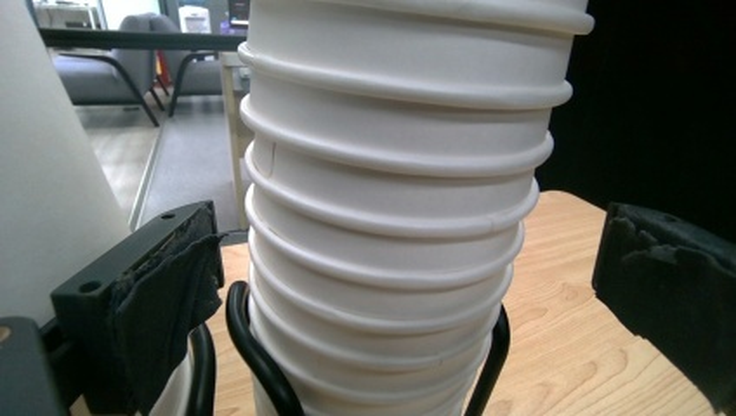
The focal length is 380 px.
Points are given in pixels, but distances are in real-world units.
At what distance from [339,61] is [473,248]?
52 millimetres

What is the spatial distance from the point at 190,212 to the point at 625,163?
1.347 metres

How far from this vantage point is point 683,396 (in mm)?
261

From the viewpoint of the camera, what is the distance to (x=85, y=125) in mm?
2784

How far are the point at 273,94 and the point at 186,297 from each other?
4.6cm

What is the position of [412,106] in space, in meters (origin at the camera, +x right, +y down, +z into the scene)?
(0.008, -0.019, 0.072)

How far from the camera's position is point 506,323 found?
5.52 inches

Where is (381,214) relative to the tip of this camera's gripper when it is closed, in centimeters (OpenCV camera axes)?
(-0.7, -0.1, -3.0)

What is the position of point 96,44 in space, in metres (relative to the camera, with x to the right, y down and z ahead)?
(-0.619, -0.374, 0.852)

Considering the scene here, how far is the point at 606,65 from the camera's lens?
3.842 ft

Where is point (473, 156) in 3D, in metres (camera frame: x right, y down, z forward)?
(0.022, -0.011, 0.078)

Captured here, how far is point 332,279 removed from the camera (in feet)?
0.299

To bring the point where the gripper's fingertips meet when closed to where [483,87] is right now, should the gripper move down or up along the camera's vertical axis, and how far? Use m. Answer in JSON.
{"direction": "up", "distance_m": 0.025}

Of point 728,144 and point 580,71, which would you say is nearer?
point 728,144

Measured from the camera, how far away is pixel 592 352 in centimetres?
29.0

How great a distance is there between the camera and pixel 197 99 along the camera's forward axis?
3.687 metres

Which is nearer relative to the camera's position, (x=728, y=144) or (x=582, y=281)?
(x=582, y=281)

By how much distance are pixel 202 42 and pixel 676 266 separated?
1.073 metres

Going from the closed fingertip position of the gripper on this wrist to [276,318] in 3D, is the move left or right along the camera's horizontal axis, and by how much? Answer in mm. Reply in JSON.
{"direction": "left", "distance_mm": 36}

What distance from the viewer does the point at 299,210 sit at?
0.282ft

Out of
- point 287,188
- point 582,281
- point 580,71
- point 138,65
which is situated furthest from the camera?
point 138,65

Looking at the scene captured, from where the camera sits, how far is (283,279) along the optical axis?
10.0cm

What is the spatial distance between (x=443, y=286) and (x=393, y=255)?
0.049ft

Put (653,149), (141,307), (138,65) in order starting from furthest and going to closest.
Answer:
1. (138,65)
2. (653,149)
3. (141,307)

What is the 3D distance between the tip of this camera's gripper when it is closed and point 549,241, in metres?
0.384

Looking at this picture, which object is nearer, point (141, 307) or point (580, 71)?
point (141, 307)
